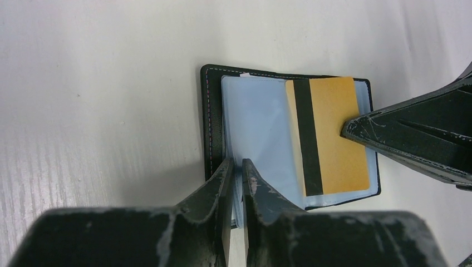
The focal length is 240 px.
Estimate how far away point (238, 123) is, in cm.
15.3
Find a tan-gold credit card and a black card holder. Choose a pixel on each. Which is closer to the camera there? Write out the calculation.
Tan-gold credit card: pixel (330, 158), depth ≈ 17.8 cm
Black card holder: pixel (212, 72), depth ≈ 15.1 cm
Comparison: 15.1 < 17.8
Closer: black card holder
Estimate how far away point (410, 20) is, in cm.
26.8
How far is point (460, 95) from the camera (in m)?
0.155
